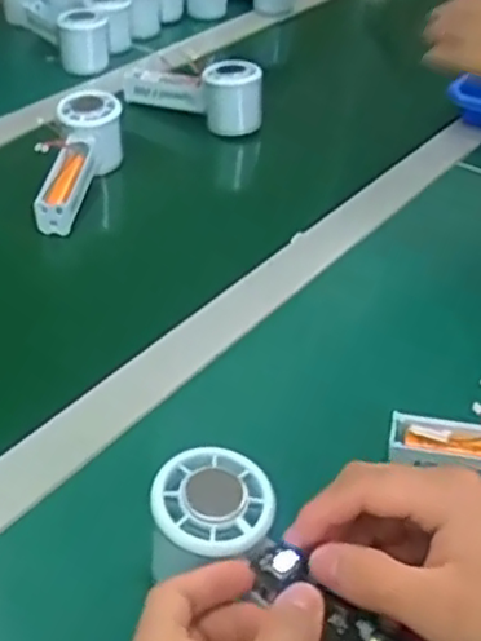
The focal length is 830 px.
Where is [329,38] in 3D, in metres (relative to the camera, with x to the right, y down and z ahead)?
(0.133, -0.425, 1.227)

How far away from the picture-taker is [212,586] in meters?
0.369

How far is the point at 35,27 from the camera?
954 millimetres

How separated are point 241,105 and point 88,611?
51.4cm

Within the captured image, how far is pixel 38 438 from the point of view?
50.3 centimetres

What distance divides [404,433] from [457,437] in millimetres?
29

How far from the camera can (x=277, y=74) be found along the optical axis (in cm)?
118.4

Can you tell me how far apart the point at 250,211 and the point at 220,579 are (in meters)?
0.548

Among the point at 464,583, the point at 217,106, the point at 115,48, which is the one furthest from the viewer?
the point at 115,48

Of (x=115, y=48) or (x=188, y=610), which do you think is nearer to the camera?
(x=188, y=610)

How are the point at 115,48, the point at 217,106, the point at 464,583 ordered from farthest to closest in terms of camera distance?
the point at 115,48 → the point at 217,106 → the point at 464,583

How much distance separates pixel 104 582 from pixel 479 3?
486 millimetres

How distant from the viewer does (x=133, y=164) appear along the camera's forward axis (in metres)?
0.869

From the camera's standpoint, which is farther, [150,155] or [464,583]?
[150,155]

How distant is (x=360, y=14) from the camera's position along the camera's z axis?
1279 millimetres

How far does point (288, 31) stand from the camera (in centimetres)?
112.7

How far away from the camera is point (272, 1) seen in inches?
42.89

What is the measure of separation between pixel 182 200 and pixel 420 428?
0.475 metres

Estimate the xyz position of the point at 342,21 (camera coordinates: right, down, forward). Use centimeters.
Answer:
(15.4, -45.5, 123.9)

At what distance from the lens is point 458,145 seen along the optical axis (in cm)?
82.9

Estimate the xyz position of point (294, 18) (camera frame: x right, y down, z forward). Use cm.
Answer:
(7.5, -42.3, 113.8)

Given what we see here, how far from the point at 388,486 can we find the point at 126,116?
0.592 m
